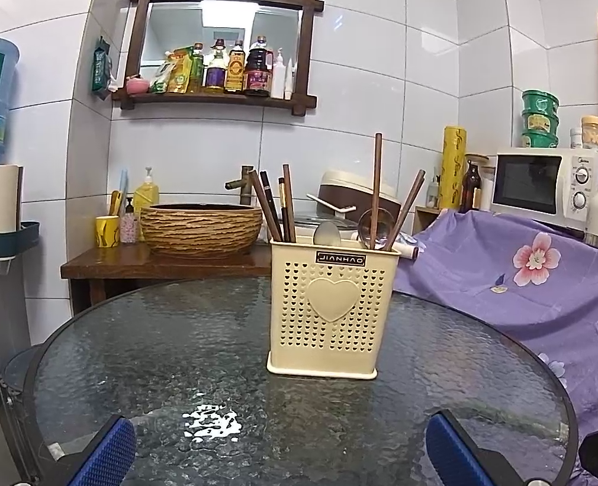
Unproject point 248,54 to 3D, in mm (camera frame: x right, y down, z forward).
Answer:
(-177, -727, 1245)

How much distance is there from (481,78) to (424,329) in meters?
1.33

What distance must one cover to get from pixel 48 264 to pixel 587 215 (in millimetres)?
1523

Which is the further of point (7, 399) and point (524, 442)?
point (7, 399)

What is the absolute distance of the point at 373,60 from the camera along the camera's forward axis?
1.44m

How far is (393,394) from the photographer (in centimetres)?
38.6

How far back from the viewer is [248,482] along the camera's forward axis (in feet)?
0.76

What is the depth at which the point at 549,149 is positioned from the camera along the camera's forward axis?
93.5cm

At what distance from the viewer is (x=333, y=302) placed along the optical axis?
0.40 meters

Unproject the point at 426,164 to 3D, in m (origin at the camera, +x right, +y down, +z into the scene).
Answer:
(0.576, -0.372, 1.564)

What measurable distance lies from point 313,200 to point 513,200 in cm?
77.6

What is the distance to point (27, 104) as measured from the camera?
2.668 feet

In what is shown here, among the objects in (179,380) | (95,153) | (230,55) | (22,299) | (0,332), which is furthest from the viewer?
(230,55)

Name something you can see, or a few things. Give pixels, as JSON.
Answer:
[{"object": "round glass tabletop", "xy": [223, 481]}]

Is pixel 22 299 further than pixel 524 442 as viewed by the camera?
Yes

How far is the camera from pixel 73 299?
0.94 metres

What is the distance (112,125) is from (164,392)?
1.26 m

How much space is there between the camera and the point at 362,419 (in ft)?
1.09
